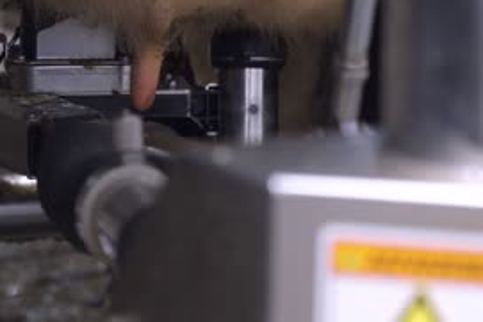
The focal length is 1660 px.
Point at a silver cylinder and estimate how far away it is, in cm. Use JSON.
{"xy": [248, 104], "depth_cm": 180.6}
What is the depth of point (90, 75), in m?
1.89
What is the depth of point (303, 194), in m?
1.03
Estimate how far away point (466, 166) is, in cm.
107.0
